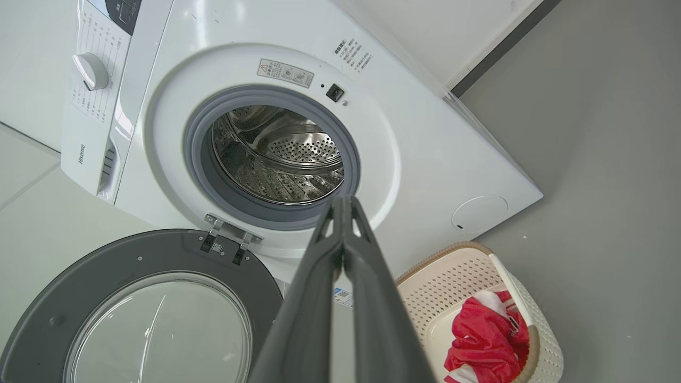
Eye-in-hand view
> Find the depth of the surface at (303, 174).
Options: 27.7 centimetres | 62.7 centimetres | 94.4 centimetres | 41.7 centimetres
94.4 centimetres
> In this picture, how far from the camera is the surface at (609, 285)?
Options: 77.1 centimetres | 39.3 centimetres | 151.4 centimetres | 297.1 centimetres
39.3 centimetres
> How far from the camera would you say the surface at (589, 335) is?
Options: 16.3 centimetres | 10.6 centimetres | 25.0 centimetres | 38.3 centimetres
38.3 centimetres
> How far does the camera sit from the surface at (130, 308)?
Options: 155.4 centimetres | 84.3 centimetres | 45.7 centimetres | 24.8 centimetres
45.7 centimetres
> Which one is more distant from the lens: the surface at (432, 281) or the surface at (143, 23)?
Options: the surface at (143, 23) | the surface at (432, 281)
the surface at (432, 281)
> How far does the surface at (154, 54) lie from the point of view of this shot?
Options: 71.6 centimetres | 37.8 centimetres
37.8 centimetres
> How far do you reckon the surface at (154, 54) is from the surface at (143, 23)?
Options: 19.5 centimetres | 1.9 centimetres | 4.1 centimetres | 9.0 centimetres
4.1 centimetres
